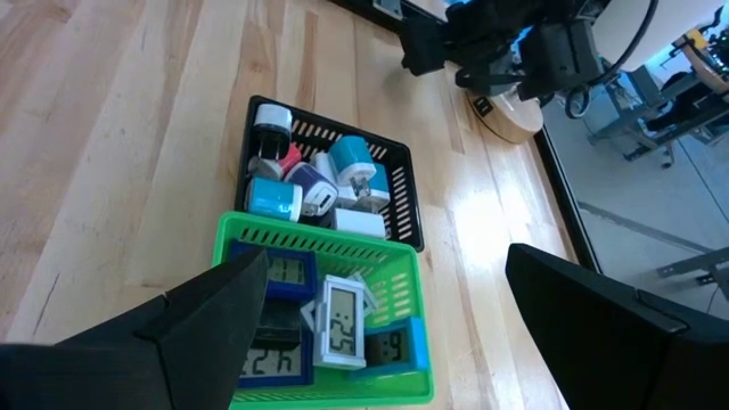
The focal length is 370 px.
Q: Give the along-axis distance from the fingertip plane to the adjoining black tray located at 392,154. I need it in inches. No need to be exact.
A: Approx. 10 inches.
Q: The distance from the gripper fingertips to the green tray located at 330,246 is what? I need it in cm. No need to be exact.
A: Around 17 centimetres, I'd say.
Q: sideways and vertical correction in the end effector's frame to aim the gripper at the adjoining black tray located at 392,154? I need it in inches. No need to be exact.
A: Move the gripper 1 inch to the right and 1 inch down.
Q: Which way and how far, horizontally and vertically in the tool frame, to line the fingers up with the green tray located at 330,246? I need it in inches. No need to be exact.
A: The alignment correction needed for the green tray located at 330,246 in gripper coordinates is 1 inch left and 3 inches down.
